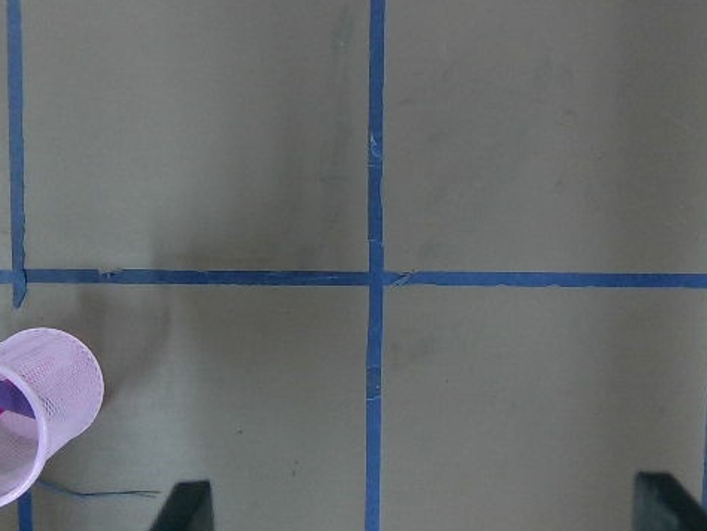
point (490, 509) depth from viewpoint: 495 mm
point (468, 509) distance to camera: 496 mm
point (241, 60) distance from viewpoint: 463 mm
point (142, 383) distance from point (241, 60): 234 mm
depth at point (542, 60): 458 mm
